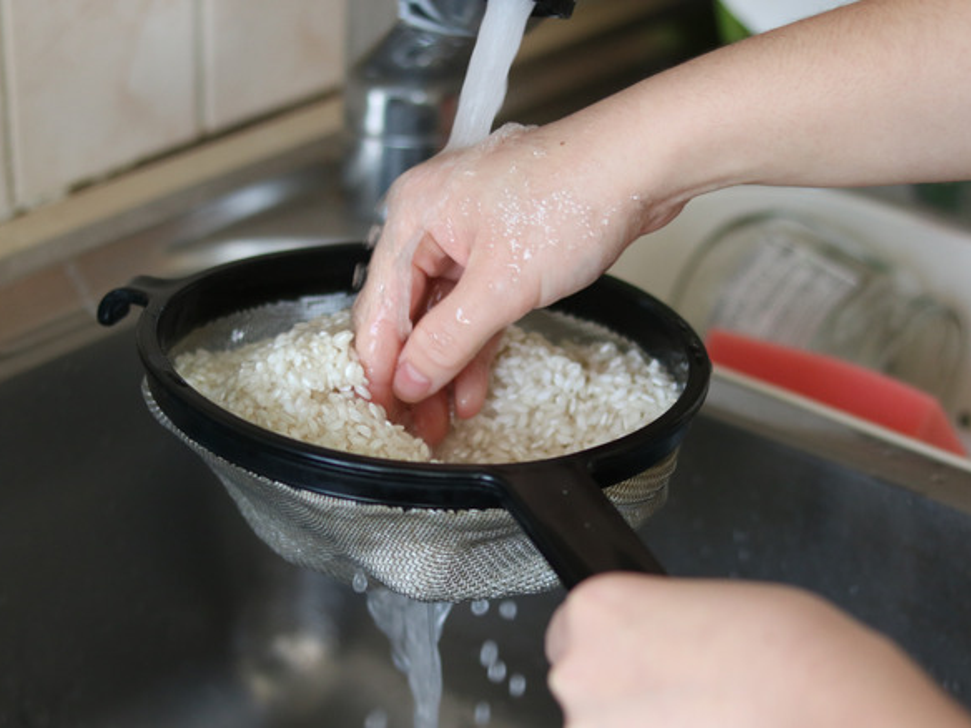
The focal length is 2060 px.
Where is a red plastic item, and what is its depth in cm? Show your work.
Position in the image: (837, 386)
Edges: (707, 336), (966, 452)
Apparent size = sqrt((966 - 707)^2 + (452 - 336)^2) = 284 px
Physical size: about 13.1 cm
Distance = focal length * physical size / apparent size = 2060 * 13.1 / 284 = 95.0 cm
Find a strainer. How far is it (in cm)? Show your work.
Position in the image: (413, 497)
Edges: (98, 318), (652, 512)
Apparent size = sqrt((652 - 98)^2 + (512 - 318)^2) = 587 px
Physical size: about 20.1 cm
Distance = focal length * physical size / apparent size = 2060 * 20.1 / 587 = 70.5 cm
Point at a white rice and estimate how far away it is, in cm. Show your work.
Position in the image: (509, 416)
Edges: (180, 371), (674, 401)
Apparent size = sqrt((674 - 180)^2 + (401 - 371)^2) = 495 px
Physical size: about 18.0 cm
Distance = focal length * physical size / apparent size = 2060 * 18.0 / 495 = 74.9 cm
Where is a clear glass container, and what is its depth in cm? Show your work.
Position in the image: (820, 300)
Edges: (690, 256), (963, 349)
Apparent size = sqrt((963 - 690)^2 + (349 - 256)^2) = 288 px
Physical size: about 14.7 cm
Distance = focal length * physical size / apparent size = 2060 * 14.7 / 288 = 105.1 cm
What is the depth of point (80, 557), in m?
0.862
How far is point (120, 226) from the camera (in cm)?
92.9
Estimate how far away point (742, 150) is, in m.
0.716
